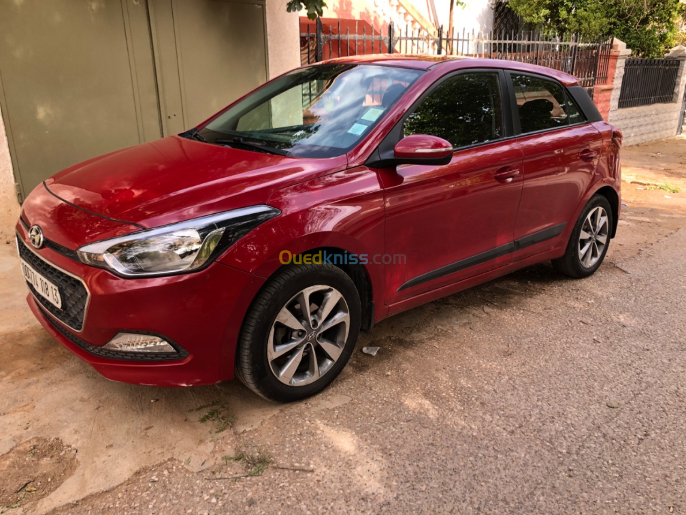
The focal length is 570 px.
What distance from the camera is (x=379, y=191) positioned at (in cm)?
301

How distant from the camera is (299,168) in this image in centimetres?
285

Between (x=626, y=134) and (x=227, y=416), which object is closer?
(x=227, y=416)

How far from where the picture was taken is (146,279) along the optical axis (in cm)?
237

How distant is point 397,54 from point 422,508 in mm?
2926

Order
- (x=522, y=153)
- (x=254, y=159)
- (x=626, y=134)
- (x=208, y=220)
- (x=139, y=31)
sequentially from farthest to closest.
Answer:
(x=626, y=134) → (x=139, y=31) → (x=522, y=153) → (x=254, y=159) → (x=208, y=220)

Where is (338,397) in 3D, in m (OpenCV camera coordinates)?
(-0.03, 0.75, 3.07)

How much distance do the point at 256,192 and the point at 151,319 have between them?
0.73 m

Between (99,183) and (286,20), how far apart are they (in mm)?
5042

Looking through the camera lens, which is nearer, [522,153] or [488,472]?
[488,472]

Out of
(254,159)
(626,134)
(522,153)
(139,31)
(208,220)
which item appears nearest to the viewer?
(208,220)

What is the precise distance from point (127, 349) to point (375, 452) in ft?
3.99

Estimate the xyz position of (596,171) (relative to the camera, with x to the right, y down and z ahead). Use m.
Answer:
(1.99, -0.68, 4.47)

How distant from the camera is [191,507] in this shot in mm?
2297

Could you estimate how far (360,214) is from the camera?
2.93 m

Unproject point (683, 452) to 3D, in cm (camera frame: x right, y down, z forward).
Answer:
(162, 93, 271)

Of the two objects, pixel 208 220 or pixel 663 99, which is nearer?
pixel 208 220

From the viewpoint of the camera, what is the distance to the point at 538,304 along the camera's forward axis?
4.38m

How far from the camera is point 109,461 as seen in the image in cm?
254

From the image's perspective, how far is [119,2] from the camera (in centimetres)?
565

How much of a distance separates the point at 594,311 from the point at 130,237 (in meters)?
3.38

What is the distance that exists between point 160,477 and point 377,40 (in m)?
7.29

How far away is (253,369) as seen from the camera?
2.69m
